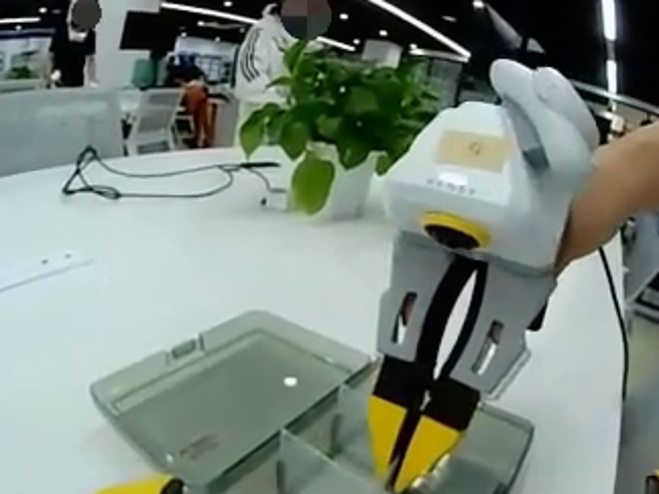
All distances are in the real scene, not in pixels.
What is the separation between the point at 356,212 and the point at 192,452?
1.991ft

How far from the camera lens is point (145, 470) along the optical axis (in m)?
0.215

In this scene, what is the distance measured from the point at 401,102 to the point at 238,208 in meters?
0.323

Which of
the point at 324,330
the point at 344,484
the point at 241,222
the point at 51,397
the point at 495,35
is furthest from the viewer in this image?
the point at 495,35

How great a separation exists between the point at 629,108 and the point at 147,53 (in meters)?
5.556

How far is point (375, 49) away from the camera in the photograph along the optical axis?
17.451 feet

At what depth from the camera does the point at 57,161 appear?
95.1 centimetres

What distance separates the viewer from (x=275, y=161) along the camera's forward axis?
45.72 inches

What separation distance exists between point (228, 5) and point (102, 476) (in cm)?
607.1

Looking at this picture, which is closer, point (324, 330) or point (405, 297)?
point (405, 297)

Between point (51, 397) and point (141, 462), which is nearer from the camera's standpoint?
point (141, 462)

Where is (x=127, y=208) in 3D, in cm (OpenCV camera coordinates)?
(-34.2, -7.1, 66.3)

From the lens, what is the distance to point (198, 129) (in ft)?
13.938

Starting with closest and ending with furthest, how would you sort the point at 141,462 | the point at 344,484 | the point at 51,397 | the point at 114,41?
the point at 344,484 → the point at 141,462 → the point at 51,397 → the point at 114,41

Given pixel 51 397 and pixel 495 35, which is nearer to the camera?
pixel 51 397

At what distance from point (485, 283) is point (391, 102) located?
0.520 m

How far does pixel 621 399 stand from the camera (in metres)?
0.329

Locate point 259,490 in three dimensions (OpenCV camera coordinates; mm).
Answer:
(-42, 125, 197)

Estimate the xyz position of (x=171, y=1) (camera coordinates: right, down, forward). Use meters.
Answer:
(-2.282, -3.351, 4.893)

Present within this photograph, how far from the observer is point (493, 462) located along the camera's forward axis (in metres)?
0.235

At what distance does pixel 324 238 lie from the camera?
642 mm

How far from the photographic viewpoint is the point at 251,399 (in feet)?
0.848

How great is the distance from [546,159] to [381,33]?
19.633 feet
